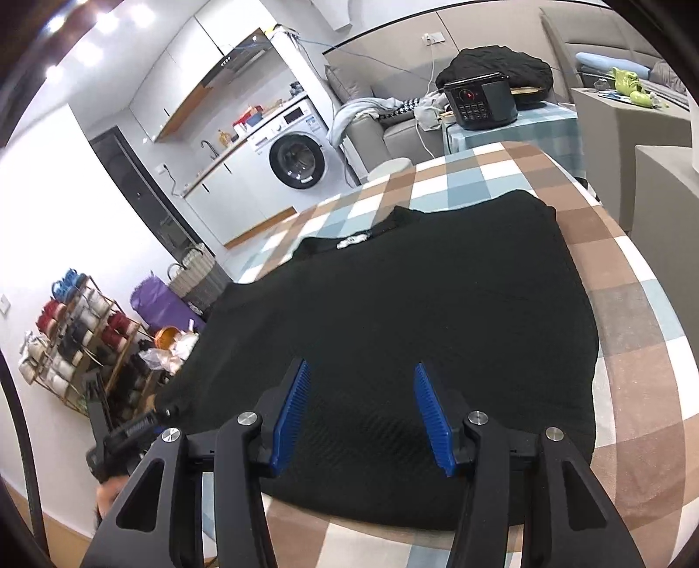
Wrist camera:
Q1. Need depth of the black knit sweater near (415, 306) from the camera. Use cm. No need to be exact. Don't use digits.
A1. Twenty-six centimetres

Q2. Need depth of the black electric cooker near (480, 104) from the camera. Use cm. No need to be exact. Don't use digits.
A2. Seventy-five centimetres

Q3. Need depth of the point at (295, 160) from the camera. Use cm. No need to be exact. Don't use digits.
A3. Two hundred fourteen centimetres

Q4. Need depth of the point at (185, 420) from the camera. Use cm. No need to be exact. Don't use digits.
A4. Thirty centimetres

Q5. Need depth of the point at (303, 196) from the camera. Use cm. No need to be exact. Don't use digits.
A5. Two hundred forty-four centimetres

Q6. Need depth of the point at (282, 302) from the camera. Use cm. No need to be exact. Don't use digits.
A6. Thirty-seven centimetres

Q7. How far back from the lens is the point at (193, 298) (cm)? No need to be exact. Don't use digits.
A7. One hundred fifty-eight centimetres

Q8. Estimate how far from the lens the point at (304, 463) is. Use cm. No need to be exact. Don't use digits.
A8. Nineteen centimetres

